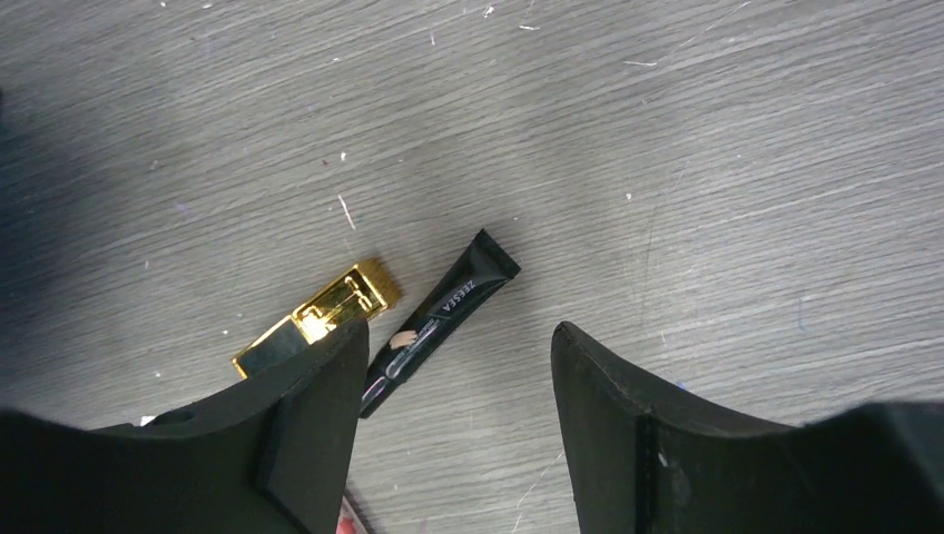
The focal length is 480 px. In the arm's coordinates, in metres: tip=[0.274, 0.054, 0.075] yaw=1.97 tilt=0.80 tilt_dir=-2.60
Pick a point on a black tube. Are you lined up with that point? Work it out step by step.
Black tube: pixel (483, 269)
Spot straight below the gripper: (475, 307)
Offset right in the image ~ 0.003 m
Offset up in the image ~ 0.016 m
Image right, in the arm's axes = (cos(yaw), sin(yaw)) = (cos(1.97), sin(1.97)) = (-0.389, 0.921)
Image up, in the arm's axes = (-sin(yaw), cos(yaw)) = (-0.921, -0.389)
Move = offset right * image right + offset up * image up = 0.003 * (-0.389, 0.921) + 0.016 * (-0.921, -0.389) = (-0.016, -0.003) m
Target = tip + move = (0.274, 0.054) + (-0.016, -0.003) = (0.258, 0.051) m
Distance to move = sqrt((-0.016)**2 + (-0.003)**2) = 0.016 m
Lined up (within 0.02 m)? 0.016 < 0.02, so yes
